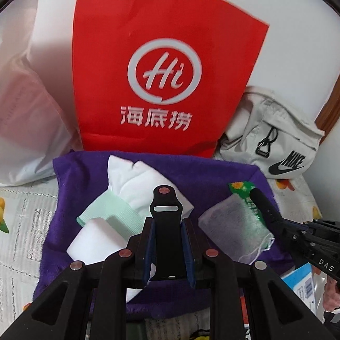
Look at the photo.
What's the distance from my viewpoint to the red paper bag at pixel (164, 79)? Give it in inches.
7 inches.
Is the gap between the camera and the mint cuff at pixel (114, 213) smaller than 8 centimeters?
No.
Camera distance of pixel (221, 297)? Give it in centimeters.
4 centimeters.
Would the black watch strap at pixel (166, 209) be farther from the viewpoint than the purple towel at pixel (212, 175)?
No.
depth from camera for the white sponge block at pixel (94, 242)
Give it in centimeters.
12 centimeters.
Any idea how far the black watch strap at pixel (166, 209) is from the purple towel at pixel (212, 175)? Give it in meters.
0.16 meters.
